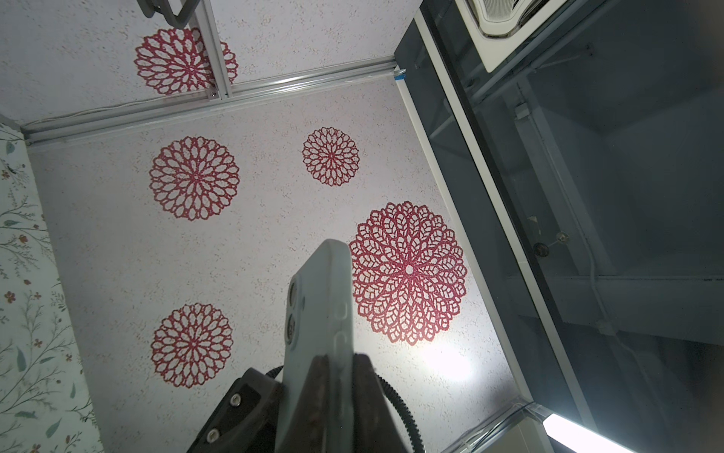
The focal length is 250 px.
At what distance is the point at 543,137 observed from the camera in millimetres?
1946

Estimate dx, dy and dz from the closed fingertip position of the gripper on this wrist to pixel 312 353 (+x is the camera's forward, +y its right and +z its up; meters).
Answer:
(0.007, -0.011, 0.003)

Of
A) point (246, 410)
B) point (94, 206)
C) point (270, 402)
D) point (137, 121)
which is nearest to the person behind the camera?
point (270, 402)

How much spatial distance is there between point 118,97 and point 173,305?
0.467 m

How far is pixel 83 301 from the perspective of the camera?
0.553m

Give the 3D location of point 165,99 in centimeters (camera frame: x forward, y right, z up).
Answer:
(63.6, -43.6, 29.3)

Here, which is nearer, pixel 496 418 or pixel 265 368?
pixel 265 368

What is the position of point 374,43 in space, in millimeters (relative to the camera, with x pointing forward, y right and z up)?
(728, 99, 487)

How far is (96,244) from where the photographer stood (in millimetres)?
577

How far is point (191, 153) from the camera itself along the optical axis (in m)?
0.657

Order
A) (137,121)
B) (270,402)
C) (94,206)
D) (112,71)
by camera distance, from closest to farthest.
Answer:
(270,402), (112,71), (94,206), (137,121)

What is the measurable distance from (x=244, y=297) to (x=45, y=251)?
1.228ft

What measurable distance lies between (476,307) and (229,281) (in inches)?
27.91

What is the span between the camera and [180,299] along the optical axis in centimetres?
59.7

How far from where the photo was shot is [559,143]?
1.888 meters

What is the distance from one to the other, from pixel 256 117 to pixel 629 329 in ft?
8.696

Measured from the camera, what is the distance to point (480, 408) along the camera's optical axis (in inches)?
28.33

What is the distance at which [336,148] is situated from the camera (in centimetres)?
74.8

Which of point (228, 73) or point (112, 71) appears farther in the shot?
point (228, 73)

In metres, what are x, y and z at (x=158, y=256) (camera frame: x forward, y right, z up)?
(0.602, -0.429, -0.071)

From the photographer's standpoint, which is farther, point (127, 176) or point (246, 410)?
point (127, 176)

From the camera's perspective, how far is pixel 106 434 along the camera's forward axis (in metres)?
0.523

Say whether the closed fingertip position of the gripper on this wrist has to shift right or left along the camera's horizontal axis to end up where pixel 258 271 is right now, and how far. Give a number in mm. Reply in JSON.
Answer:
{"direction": "left", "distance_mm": 208}

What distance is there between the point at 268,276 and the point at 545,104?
2.356 m

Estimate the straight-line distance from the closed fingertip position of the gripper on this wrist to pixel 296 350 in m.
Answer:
0.037

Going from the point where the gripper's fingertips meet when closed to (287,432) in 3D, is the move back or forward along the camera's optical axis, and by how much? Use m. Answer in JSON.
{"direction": "back", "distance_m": 0.030}

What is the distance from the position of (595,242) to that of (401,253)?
2.051 metres
